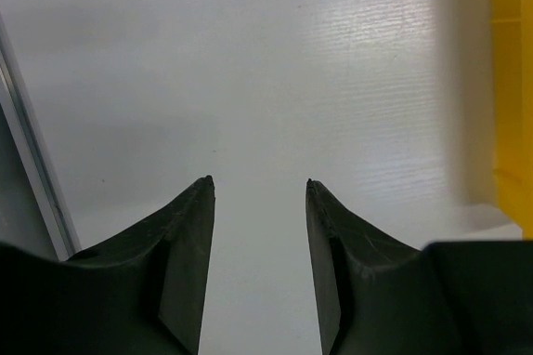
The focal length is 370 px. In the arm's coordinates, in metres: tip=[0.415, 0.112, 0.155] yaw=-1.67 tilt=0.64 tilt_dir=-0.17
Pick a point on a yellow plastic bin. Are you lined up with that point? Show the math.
Yellow plastic bin: pixel (532, 153)
Spot straight below the gripper: (260, 125)
Offset right in the picture ~ 0.185 m
Offset up in the picture ~ -0.014 m
Picture right, in the arm's axes = (cos(yaw), sin(yaw)) = (cos(-1.67), sin(-1.67)) = (-0.099, -0.995)
Picture up, in the arm's axes = (-sin(yaw), cos(yaw)) = (0.995, -0.099)
Move = offset right * picture right + offset up * picture up = 0.185 * (-0.099, -0.995) + (-0.014) * (0.995, -0.099) = (-0.032, -0.183) m
New position = tip + move = (0.415, 0.112) + (-0.032, -0.183) = (0.383, -0.071) m
Length of the move = sqrt((-0.032)**2 + (-0.183)**2) = 0.186 m
Lined up (within 0.02 m)? 0.186 >= 0.02, so no
